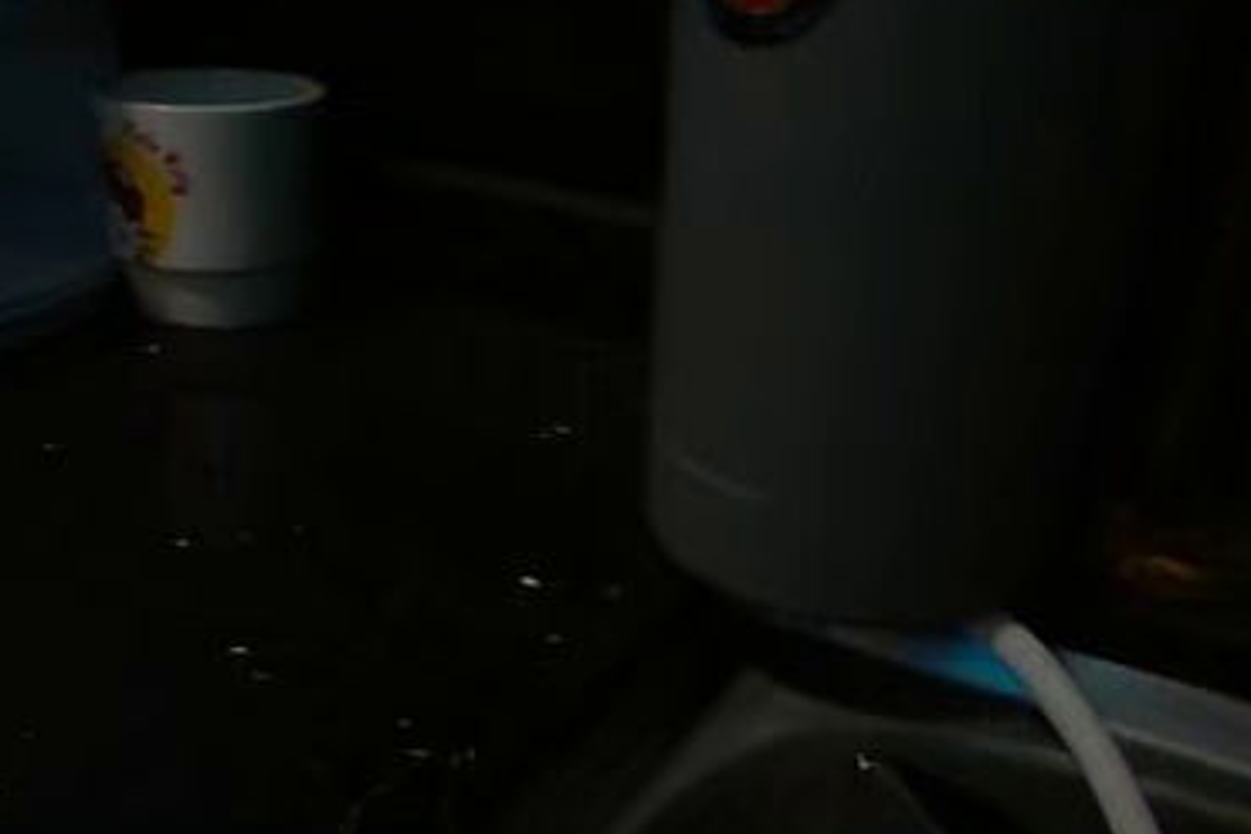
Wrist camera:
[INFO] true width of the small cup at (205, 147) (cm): 7
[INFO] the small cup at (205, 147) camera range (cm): 47
